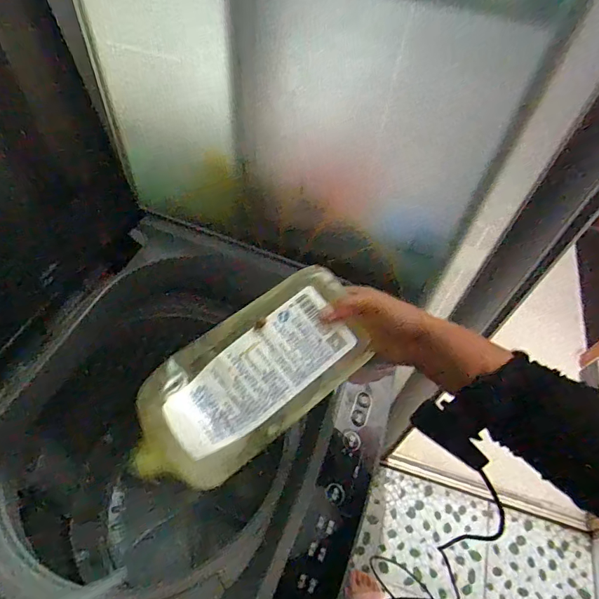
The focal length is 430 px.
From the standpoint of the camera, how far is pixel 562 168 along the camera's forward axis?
20.12 inches

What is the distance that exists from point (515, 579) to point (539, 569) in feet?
0.260

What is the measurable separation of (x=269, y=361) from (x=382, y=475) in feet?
3.422

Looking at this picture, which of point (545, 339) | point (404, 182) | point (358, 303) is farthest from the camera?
point (545, 339)

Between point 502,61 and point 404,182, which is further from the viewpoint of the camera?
point 404,182

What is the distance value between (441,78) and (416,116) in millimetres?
52

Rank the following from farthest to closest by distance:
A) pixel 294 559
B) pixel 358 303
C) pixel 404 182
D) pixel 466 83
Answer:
pixel 404 182
pixel 466 83
pixel 294 559
pixel 358 303

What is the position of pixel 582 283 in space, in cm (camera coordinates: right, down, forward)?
(98.5, -5.5, 150.7)

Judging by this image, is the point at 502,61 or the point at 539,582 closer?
the point at 502,61

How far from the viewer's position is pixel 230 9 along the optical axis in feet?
1.679

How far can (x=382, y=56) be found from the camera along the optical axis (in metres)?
0.511

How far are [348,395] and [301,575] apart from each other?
0.639 feet

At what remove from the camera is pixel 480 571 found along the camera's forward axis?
3.819 ft

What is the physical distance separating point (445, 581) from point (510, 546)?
21.5 cm

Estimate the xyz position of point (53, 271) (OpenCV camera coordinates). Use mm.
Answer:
(-311, -36, 549)

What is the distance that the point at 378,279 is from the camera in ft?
2.286

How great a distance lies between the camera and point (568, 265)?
1.558 m

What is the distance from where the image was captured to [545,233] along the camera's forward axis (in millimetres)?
564

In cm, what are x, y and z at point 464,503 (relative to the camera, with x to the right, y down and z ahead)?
(47.7, 59.1, 125.8)

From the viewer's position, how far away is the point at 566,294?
1544mm

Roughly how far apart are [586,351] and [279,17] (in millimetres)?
1543

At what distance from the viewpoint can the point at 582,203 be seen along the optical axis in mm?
506

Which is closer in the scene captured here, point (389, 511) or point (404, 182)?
point (404, 182)
